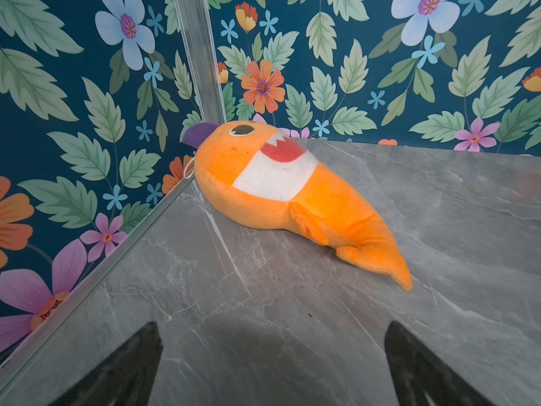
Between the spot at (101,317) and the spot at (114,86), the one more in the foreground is the spot at (101,317).
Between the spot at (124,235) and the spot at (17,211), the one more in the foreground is the spot at (17,211).
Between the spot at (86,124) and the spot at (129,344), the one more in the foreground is the spot at (129,344).
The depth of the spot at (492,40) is 30.1cm.
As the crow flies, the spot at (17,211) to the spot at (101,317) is 13.2cm.
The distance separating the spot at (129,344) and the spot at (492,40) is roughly 48.4cm.
